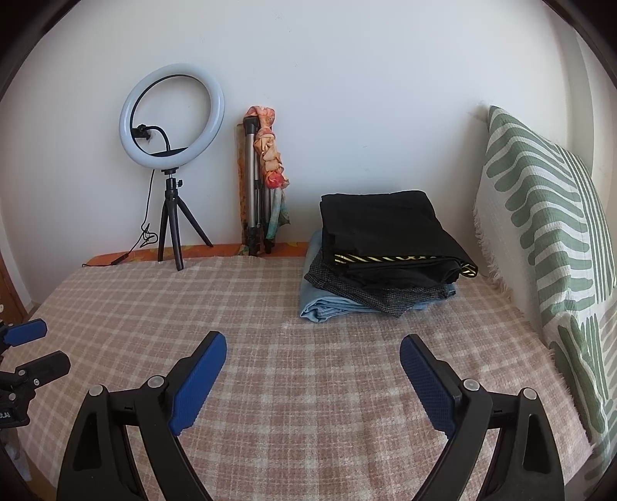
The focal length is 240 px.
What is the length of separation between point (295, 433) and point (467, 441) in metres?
0.208

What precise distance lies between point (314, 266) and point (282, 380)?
6.70 inches

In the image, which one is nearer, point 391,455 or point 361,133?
point 391,455

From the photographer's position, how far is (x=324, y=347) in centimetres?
30.1

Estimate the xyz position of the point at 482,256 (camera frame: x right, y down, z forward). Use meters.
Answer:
(0.422, -0.024, 0.475)

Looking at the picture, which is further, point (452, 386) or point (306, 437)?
point (306, 437)

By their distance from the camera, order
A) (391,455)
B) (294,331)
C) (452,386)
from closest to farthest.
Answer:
1. (452,386)
2. (391,455)
3. (294,331)

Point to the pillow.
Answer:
(547, 239)

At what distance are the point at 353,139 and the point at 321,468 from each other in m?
0.563

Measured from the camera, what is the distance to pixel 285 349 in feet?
0.973

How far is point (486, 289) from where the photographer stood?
402 millimetres

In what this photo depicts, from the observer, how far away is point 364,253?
0.290m

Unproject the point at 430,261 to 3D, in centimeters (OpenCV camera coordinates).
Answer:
(16.0, -0.7, 29.1)

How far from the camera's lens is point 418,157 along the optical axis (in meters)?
0.477

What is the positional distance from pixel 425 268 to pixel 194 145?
488 millimetres

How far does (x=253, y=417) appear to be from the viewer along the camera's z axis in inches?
8.32

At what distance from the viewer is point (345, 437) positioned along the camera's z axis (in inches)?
7.56

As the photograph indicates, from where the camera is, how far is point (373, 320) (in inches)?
13.59
